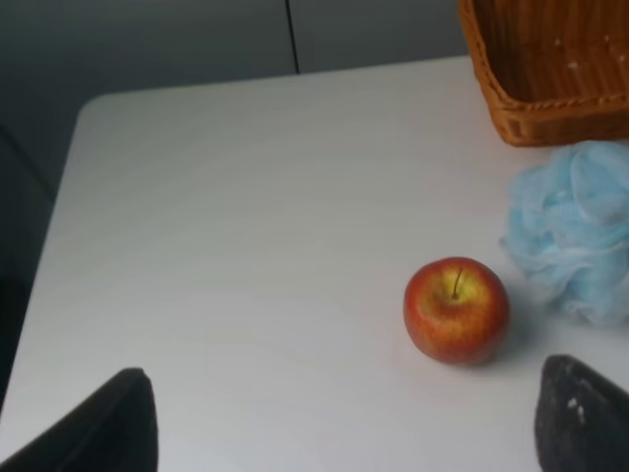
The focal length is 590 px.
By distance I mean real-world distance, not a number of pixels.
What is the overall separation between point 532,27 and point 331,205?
30.9cm

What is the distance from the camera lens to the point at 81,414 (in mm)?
99

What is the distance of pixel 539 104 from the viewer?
20.19 inches

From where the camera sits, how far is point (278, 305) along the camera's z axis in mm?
527

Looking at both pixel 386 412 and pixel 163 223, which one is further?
pixel 163 223

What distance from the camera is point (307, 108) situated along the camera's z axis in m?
0.667

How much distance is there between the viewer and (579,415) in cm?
10.4

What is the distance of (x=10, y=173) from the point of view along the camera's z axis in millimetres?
852

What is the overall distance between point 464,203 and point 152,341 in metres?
0.312

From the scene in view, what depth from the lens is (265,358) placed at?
500 mm

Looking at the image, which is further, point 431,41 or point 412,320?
point 431,41

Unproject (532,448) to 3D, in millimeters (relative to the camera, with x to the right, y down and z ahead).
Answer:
(151, 149, 428)

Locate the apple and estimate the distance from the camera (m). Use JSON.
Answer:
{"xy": [456, 311], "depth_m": 0.426}

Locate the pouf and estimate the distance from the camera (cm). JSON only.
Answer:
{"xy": [575, 229], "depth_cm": 42.7}

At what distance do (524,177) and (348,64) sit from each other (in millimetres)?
371

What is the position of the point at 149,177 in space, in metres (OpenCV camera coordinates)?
(-0.180, -0.066, 0.631)

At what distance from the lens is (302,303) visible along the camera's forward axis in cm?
52.6

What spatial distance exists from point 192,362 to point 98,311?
107 millimetres

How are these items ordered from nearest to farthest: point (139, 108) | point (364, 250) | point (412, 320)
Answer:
1. point (412, 320)
2. point (364, 250)
3. point (139, 108)
